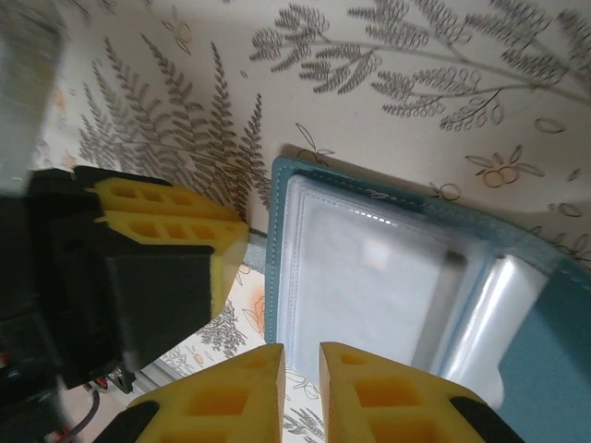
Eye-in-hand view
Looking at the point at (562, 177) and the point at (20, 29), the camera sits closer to the point at (20, 29).
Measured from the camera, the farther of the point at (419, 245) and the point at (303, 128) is the point at (303, 128).
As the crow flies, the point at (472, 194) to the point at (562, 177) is one inch.
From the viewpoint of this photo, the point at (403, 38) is four inches away.
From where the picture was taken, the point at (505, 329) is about four inches away.
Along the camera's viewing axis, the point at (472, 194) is four inches out.
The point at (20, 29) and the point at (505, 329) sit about six inches from each other.
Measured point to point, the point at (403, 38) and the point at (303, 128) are two inches apart.
